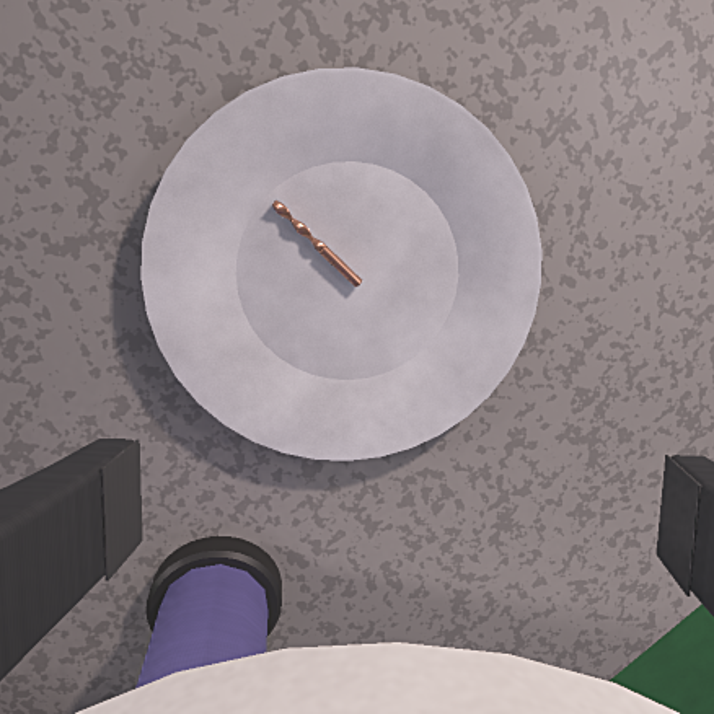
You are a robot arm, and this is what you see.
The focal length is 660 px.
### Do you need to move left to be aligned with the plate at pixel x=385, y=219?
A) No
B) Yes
B)

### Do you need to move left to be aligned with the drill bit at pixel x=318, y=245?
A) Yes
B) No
A)

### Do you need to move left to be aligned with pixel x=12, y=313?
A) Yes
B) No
A)

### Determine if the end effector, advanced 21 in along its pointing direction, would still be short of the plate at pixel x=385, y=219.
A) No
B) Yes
A)

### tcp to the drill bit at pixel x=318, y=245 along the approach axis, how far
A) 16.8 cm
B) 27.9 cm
B)

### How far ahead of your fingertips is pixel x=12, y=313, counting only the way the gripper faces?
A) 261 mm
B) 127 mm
A)

